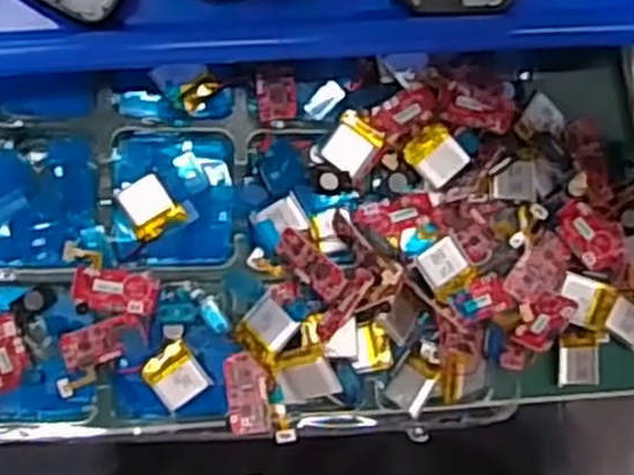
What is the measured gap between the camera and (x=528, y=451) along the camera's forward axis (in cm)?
47.7

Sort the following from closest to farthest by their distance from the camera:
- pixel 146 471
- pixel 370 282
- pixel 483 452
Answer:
pixel 370 282 → pixel 483 452 → pixel 146 471

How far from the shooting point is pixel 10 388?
1.048ft

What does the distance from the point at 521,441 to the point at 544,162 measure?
0.19 meters

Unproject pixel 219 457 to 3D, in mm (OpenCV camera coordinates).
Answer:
(-55, 126, 506)

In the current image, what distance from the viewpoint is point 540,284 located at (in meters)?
0.34

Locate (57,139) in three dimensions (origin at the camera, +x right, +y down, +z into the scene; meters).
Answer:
(-0.095, -0.036, 0.325)

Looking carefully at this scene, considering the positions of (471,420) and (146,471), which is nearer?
(471,420)

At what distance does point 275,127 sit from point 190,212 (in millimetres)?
45

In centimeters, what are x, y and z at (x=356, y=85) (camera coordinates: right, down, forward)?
(1.5, -5.8, 33.8)

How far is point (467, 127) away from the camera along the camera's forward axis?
12.99 inches

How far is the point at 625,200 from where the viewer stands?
347 mm

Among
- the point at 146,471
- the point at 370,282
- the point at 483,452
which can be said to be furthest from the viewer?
the point at 146,471

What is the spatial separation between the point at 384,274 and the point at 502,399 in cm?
7.4

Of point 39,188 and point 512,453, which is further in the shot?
point 512,453

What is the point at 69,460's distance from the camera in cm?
51.5

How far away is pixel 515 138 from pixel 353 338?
0.10 metres

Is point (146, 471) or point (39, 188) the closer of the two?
point (39, 188)

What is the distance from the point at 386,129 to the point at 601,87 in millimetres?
99

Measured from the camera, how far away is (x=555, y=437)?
22.42 inches

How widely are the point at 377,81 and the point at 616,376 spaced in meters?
0.15

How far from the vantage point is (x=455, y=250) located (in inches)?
13.10

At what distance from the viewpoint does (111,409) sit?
32.3cm
